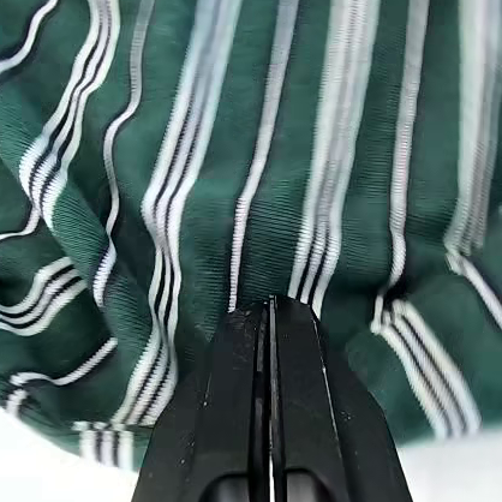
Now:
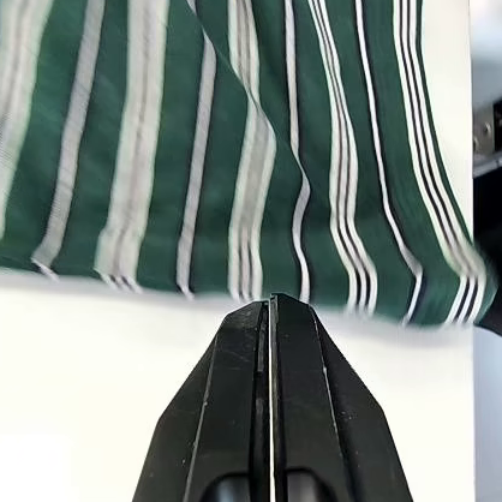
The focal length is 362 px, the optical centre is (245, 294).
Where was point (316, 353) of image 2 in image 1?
on the gripper
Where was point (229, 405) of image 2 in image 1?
on the gripper
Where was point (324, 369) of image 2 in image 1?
on the gripper
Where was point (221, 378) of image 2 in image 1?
on the gripper
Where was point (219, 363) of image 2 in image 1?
on the gripper
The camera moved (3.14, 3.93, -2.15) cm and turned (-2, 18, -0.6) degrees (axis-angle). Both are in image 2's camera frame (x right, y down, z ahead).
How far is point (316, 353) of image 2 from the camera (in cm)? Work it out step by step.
Match in image 1: it moves with the camera, so can't triangulate
Estimated depth ≈ 6.9 cm
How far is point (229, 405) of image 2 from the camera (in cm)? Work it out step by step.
Match in image 1: it moves with the camera, so can't triangulate
Estimated depth ≈ 6.1 cm
